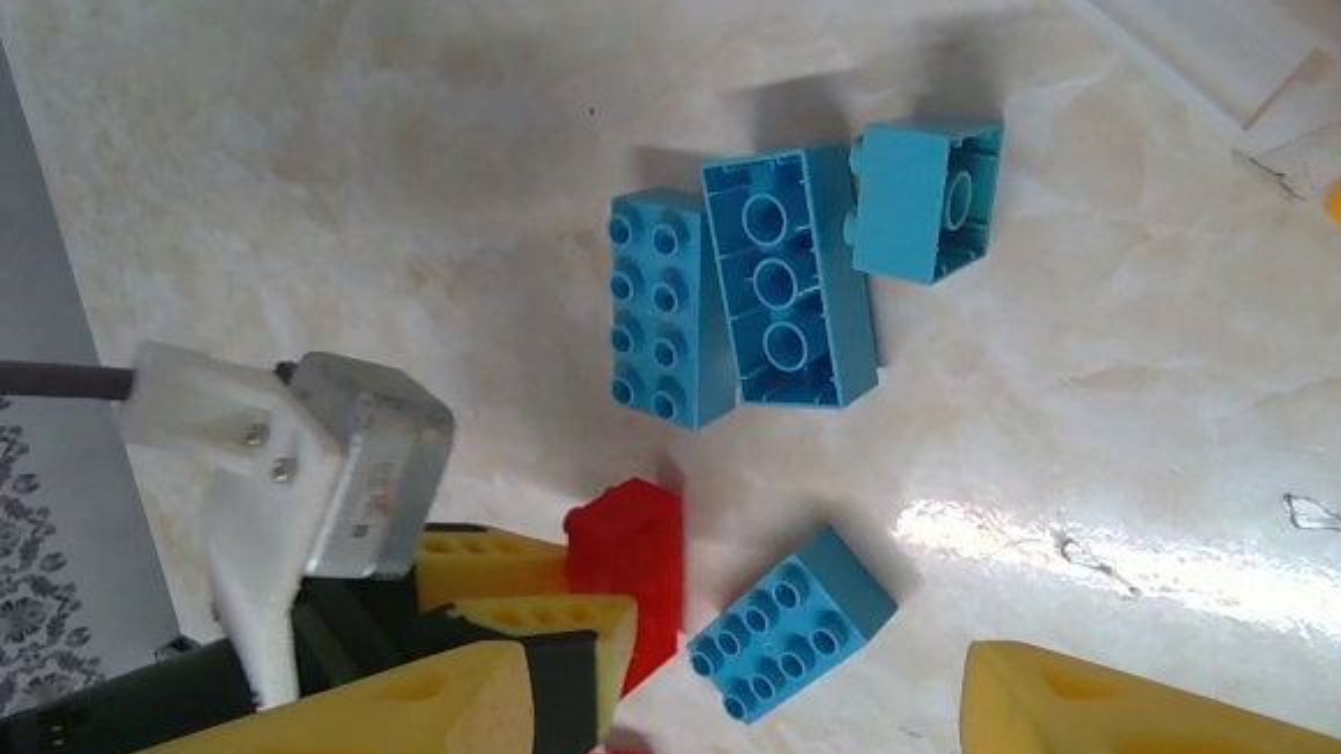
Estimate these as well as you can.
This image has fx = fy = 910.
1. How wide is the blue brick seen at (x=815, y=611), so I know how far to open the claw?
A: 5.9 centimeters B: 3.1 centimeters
B
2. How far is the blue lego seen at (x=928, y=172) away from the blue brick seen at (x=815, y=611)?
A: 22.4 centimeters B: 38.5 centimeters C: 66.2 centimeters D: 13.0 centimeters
D
